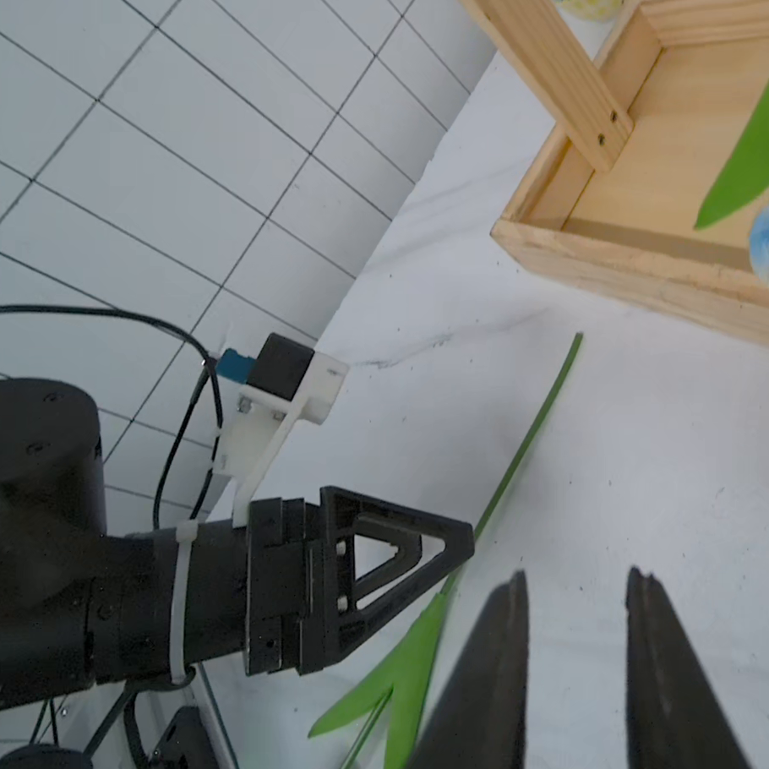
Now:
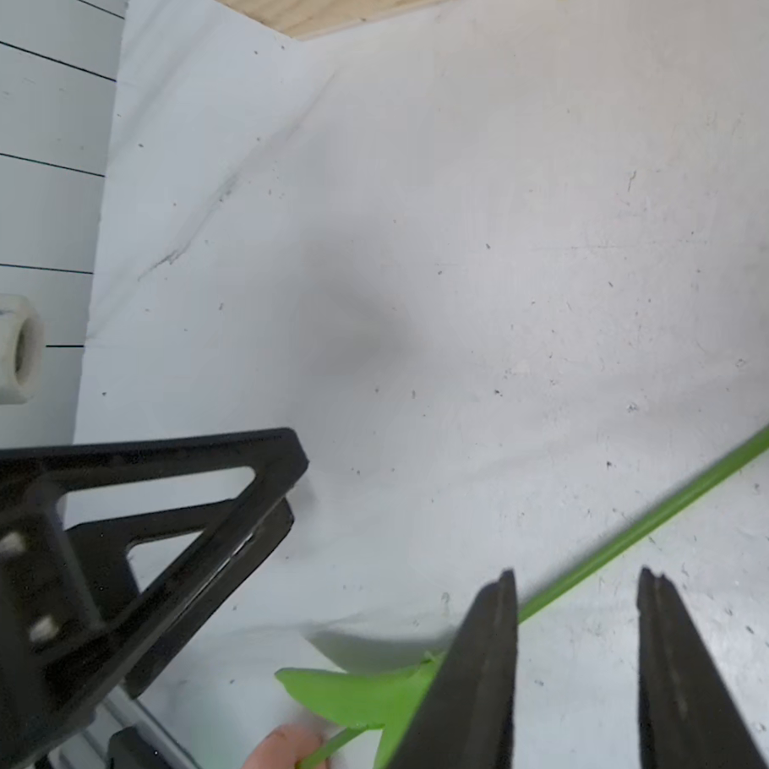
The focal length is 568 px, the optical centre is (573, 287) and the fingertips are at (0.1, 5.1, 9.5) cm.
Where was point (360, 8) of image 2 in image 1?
[580, 284]
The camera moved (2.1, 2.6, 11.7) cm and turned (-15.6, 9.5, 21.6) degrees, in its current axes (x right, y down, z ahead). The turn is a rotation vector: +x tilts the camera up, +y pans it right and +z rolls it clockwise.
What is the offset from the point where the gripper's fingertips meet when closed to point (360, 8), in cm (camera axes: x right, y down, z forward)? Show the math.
Same point in image 1: (580, 284)
Lens distortion: small, but non-square pixels can throw off triangulation
Estimated depth ≈ 27.2 cm
Right of the camera ≈ -10.2 cm
Down from the camera ≈ -12.4 cm
From the fingertips = (right, down, depth) - fingertips = (-10.2, -12.4, 27.2) - (0.1, 5.1, 9.5) = (-10.3, -17.5, 17.7) cm
Would closing now pinch that exact spot? no
